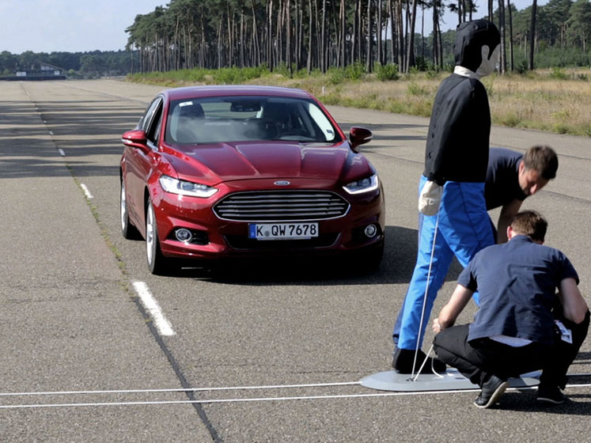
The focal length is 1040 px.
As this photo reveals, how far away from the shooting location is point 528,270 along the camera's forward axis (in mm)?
4940

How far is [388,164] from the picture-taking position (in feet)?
63.4

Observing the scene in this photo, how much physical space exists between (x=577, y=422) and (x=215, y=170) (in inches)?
169

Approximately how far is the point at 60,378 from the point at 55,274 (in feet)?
10.6

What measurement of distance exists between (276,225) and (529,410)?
350cm

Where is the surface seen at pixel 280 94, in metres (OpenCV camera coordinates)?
(-0.15, -1.23, 10.10)

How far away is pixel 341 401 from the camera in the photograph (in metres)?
5.25

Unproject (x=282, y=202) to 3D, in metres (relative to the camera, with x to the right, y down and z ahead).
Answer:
(-0.11, -0.15, 8.22)

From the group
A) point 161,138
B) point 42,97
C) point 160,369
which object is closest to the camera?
point 160,369

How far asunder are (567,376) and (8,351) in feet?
10.8

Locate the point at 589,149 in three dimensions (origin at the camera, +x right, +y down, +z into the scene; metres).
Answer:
(6.62, -1.63, 23.29)

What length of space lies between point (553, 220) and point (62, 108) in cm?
4102

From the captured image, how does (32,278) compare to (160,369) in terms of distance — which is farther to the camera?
(32,278)

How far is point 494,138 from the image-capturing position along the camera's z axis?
26467mm

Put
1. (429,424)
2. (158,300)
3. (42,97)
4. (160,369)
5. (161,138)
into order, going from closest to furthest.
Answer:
(429,424), (160,369), (158,300), (161,138), (42,97)

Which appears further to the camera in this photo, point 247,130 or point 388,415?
point 247,130

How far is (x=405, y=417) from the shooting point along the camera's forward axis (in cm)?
499

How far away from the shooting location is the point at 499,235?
19.8 ft

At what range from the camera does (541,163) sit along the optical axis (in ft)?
17.4

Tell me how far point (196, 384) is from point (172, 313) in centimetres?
178

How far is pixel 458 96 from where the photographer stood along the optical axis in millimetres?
5108

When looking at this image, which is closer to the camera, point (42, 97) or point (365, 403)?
point (365, 403)

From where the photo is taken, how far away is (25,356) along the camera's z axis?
6.24 meters
